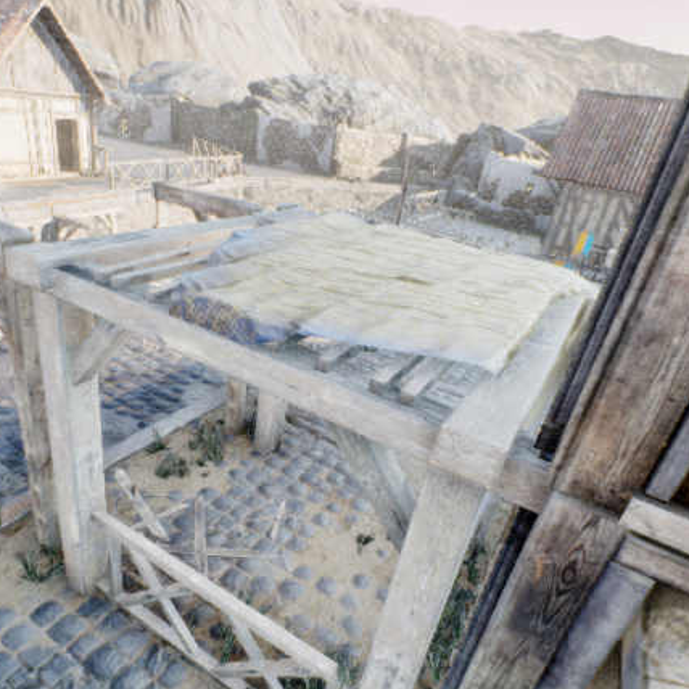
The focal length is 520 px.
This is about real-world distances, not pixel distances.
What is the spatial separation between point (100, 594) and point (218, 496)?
165cm

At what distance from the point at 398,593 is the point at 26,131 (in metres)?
22.6

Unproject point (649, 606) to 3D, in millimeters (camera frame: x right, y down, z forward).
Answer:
(1045, 909, 1790)

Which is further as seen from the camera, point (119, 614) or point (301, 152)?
point (301, 152)

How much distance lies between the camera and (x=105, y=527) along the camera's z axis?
12.8ft

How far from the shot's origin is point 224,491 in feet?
19.0

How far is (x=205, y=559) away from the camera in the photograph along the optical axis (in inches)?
189

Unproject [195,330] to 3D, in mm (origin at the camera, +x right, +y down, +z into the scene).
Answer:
(-783, -65, 2639)

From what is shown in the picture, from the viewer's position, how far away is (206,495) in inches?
224

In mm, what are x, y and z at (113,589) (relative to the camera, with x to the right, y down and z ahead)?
(-2003, 2120, 4164)

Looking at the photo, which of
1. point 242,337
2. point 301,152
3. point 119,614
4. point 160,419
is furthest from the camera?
point 301,152

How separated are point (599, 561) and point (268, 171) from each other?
112 ft

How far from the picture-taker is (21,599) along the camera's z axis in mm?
4091

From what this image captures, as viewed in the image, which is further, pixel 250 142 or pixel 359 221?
pixel 250 142

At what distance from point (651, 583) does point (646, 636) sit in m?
0.26

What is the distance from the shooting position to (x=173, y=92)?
127 feet

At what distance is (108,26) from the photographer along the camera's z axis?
2231 inches

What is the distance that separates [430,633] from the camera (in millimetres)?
2478

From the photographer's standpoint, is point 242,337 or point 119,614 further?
point 119,614

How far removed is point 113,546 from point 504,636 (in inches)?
126

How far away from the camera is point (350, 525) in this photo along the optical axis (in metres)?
5.66

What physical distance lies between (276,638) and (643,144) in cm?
2195

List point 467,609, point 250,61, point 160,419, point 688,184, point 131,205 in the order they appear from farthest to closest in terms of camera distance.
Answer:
point 250,61 > point 131,205 > point 160,419 > point 467,609 > point 688,184
